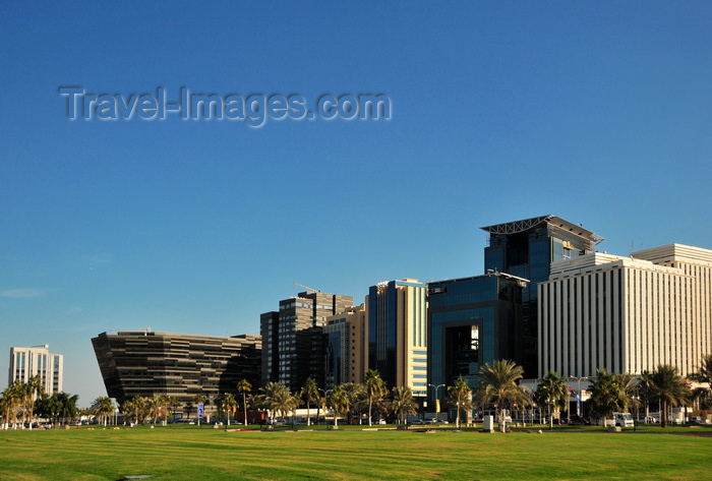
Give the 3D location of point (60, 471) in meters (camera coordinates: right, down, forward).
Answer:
(-17.06, 13.33, 44.66)

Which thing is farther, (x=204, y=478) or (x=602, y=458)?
(x=602, y=458)

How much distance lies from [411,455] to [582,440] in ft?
88.7

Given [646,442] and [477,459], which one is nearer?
[477,459]

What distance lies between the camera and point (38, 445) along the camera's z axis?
75.9 metres

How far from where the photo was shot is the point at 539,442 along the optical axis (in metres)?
73.3

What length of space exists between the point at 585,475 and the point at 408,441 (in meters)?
36.9

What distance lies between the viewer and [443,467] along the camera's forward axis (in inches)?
1793

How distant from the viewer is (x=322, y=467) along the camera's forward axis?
45375 millimetres

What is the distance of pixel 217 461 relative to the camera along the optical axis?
167 feet

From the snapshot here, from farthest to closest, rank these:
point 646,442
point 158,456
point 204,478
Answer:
point 646,442 > point 158,456 > point 204,478

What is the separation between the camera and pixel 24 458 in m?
56.4

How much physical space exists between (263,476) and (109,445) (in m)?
39.7

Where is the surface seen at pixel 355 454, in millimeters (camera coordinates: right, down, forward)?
(-38, 15828, 57312)

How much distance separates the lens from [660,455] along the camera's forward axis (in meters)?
55.5

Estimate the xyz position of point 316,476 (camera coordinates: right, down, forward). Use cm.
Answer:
(-203, 1224, 4012)

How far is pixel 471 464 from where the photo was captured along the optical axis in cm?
4788

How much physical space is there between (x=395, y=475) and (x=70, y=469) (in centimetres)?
1965

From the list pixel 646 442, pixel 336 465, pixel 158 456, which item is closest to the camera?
pixel 336 465

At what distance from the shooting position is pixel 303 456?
55438mm

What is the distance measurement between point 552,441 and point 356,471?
37.9 metres

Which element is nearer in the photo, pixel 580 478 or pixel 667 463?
pixel 580 478

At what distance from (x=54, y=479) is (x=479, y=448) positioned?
3547 cm
